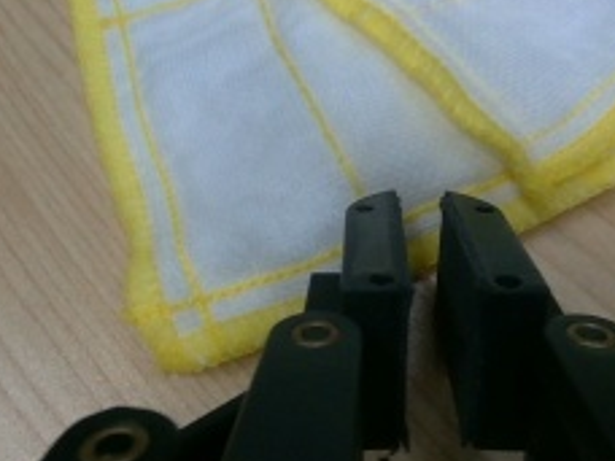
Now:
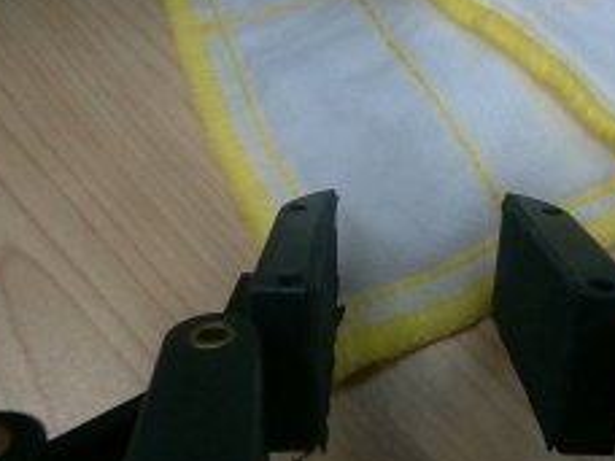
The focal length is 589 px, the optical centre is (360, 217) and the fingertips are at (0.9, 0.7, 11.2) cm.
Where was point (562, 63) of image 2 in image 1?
[433, 58]
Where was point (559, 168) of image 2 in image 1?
[428, 165]
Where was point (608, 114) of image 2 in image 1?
[477, 111]
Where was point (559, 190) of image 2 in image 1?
[428, 187]
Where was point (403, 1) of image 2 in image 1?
out of view
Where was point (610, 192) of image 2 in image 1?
[485, 190]
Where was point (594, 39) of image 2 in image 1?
[478, 32]
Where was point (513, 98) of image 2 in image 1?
[385, 93]
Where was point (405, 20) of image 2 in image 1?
[290, 14]
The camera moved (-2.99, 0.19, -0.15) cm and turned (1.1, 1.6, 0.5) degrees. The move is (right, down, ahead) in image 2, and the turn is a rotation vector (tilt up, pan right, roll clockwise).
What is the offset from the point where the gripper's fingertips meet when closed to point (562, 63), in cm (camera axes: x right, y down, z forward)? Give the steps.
In image 1: (433, 58)
Lens distortion: small
Without the rotation = (433, 58) rotated by (-1.1, -1.6, -0.5) degrees = (415, 70)
Shift in x = 415 − 562 = -147 px
Pixels from centre = 415 − 360 = 55 px
Depth = (focal length × move right − pixels from centre × move ahead) ÷ shift = (589 × (-2.99) − 55 × (-0.15)) ÷ (-147) = (-1761.11 − (-8.25)) ÷ (-147) = -1752.86 ÷ (-147) = 11.9 cm
Right of the camera = (x − centre x) × depth ÷ focal length = (562 − 360) × 11.9 ÷ 589 = 4.1 cm
Down from the camera = (y − centre y) × depth ÷ focal length = (63 − 217) × 11.9 ÷ 589 = -3.1 cm
From the fingertips = (right, down, depth) − fingertips = (4.1, -3.1, 11.9) − (0.9, 0.7, 11.2) = (3.2, -3.8, 0.7) cm
Between the fingers? no
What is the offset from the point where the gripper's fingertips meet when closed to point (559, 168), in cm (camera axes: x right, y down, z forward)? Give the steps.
In image 1: (428, 165)
Lens distortion: small
Without the rotation = (428, 165) rotated by (-1.1, -1.6, -0.5) degrees = (411, 176)
Shift in x = 411 − 559 = -148 px
Pixels from centre = 411 − 360 = 51 px
Depth = (focal length × move right − pixels from centre × move ahead) ÷ shift = (589 × (-2.99) − 51 × (-0.15)) ÷ (-148) = (-1761.11 − (-7.65)) ÷ (-148) = -1753.46 ÷ (-148) = 11.8 cm
Right of the camera = (x − centre x) × depth ÷ focal length = (559 − 360) × 11.8 ÷ 589 = 4.0 cm
Down from the camera = (y − centre y) × depth ÷ focal length = (168 − 217) × 11.8 ÷ 589 = -1.0 cm
From the fingertips = (right, down, depth) − fingertips = (4.0, -1.0, 11.8) − (0.9, 0.7, 11.2) = (3.1, -1.7, 0.6) cm
Between the fingers? maybe
